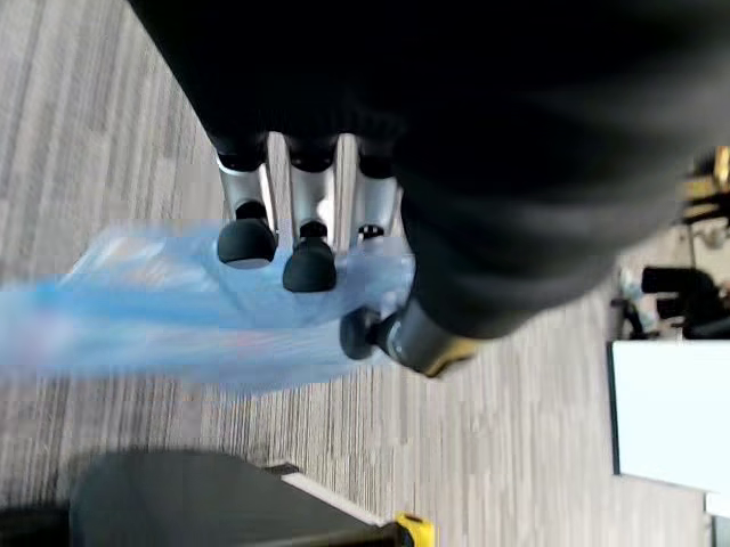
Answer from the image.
What's the distance between the spot at (11, 121) and the spot at (105, 66) (m)?
approx 0.138m
What's the distance between the spot at (642, 162) and the spot at (675, 471) (m)?
approx 1.964m
What's the distance between the spot at (91, 416) and the spot at (62, 72) (m)?
approx 0.444m
What depth would a depth sensor at the camera report for the spot at (642, 162) (m)?
About 0.050m from the camera.
Depth-wise, which is further back, the spot at (62, 72) or the spot at (675, 471)?
I think the spot at (675, 471).
Check whether the distance from the camera to the spot at (11, 121) exceeds 0.9m.
no
